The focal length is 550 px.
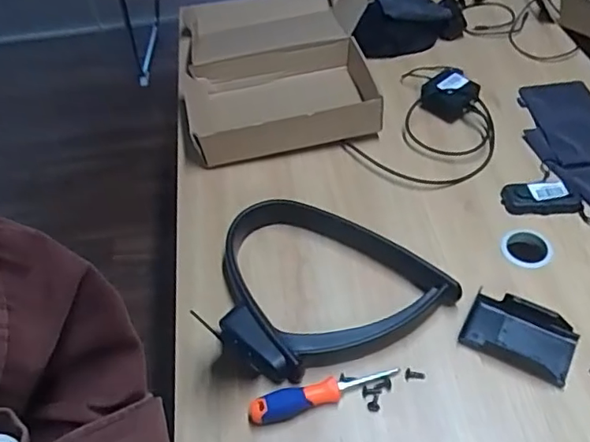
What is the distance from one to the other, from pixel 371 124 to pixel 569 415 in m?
0.522

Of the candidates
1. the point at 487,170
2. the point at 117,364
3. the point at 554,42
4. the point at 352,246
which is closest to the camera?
the point at 117,364

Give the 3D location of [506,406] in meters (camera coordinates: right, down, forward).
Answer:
(0.248, 0.217, 0.647)

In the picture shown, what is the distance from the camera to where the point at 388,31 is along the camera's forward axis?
43.67 inches

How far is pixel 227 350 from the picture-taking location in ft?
2.292

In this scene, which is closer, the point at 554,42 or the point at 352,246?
the point at 352,246

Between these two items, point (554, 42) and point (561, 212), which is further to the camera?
point (554, 42)

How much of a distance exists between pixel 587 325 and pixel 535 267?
0.103 meters

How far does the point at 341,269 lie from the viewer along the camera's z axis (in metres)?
0.795

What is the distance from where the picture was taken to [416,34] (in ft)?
3.680

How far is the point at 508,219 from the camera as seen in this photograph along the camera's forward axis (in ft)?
2.733

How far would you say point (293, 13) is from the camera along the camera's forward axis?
127.6cm

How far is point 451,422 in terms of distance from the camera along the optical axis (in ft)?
2.095

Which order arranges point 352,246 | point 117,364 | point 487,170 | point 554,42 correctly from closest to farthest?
1. point 117,364
2. point 352,246
3. point 487,170
4. point 554,42

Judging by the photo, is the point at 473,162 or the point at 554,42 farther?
the point at 554,42

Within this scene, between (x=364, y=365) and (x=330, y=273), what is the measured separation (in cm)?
15.7

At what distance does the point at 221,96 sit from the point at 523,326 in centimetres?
71.6

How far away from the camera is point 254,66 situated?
1.076 metres

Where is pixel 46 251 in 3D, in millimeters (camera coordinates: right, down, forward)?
(-146, 18, 322)

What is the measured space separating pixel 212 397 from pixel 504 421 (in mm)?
346

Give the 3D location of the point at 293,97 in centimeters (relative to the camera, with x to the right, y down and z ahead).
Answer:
(-0.3, -25.0, 112.1)

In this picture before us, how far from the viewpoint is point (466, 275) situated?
772 mm

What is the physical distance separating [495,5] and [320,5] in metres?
0.387
